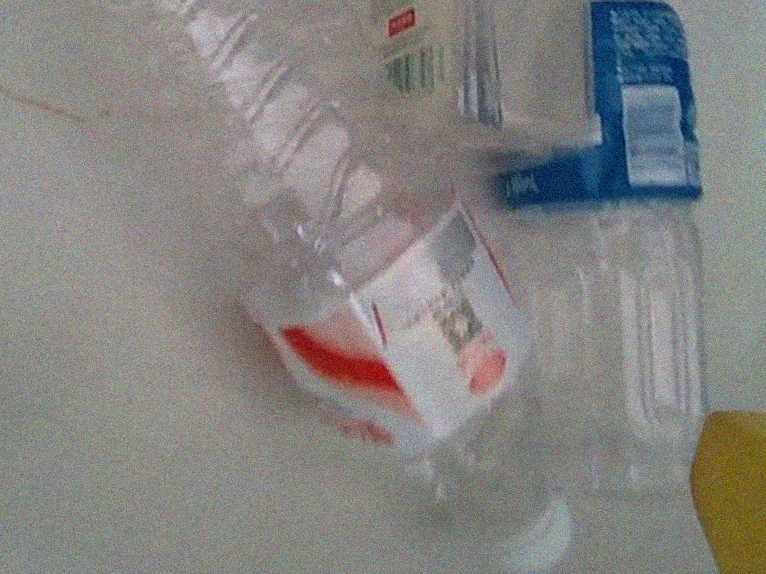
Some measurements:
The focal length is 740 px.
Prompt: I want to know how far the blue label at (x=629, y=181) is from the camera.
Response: 24.1 cm

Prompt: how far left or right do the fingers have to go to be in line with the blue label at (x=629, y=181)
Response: right by 10.2 cm

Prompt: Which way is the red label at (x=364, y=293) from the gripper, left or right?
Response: right

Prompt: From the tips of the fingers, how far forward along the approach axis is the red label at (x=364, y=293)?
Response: 8.3 cm

